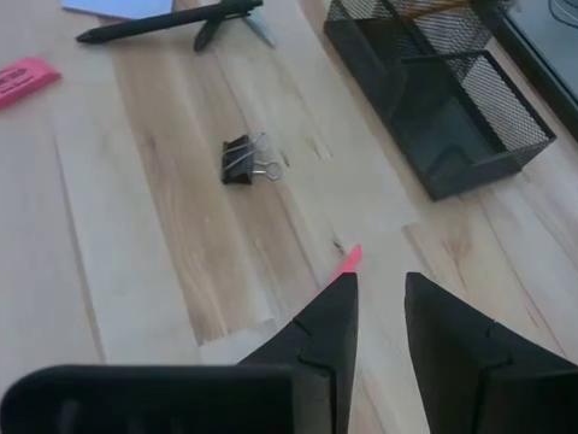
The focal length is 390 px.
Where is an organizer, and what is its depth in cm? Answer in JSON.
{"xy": [470, 130], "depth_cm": 36.4}
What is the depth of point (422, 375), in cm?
8.9
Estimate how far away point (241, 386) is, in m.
0.035
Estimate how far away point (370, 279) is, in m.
0.262
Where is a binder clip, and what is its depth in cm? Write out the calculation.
Pixel: (242, 166)
Edge pixels: (248, 136), (252, 182)
Span in pixels = sqrt((252 - 248)^2 + (182 - 136)^2) = 46 px
Actual span: about 3.3 cm
Distance from the camera = focal length * actual span / span in pixels = 390 * 3.3 / 46 = 28.0 cm
